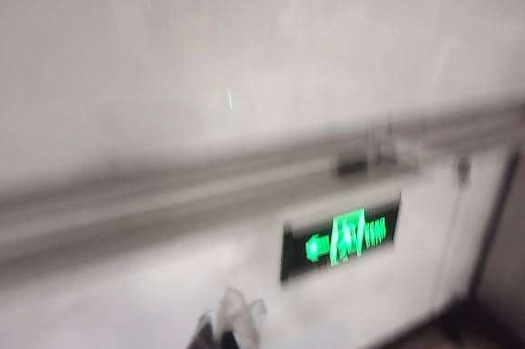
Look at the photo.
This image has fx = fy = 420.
rail (x, y) = (183,188)
